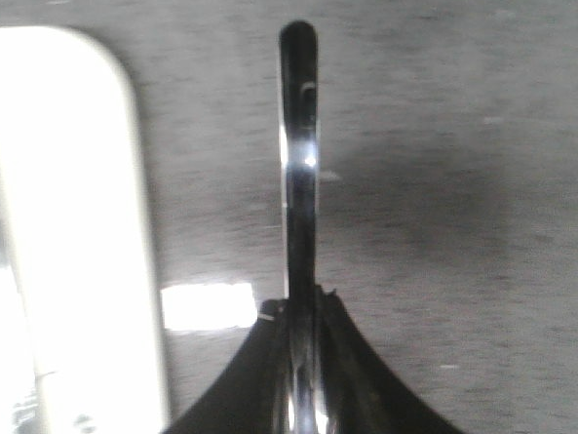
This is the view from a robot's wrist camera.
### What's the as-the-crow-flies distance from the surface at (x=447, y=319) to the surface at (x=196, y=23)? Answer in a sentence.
The estimated distance from the surface at (x=196, y=23) to the surface at (x=447, y=319) is 19 centimeters.

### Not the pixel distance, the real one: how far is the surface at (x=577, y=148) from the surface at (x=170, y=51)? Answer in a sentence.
Taking depth into account, the surface at (x=577, y=148) and the surface at (x=170, y=51) are 20 centimeters apart.

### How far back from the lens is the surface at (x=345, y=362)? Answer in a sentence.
The surface at (x=345, y=362) is at a depth of 8 centimeters.

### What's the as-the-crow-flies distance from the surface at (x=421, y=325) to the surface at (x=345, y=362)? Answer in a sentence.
The Euclidean distance from the surface at (x=421, y=325) to the surface at (x=345, y=362) measures 16 centimeters.

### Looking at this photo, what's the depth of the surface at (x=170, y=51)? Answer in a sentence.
The z-distance from the camera to the surface at (x=170, y=51) is 22 centimeters.

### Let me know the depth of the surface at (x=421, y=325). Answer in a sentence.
Measured from the camera, the surface at (x=421, y=325) is 24 centimeters away.

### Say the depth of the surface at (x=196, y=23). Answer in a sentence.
The photo places the surface at (x=196, y=23) at a depth of 22 centimeters.

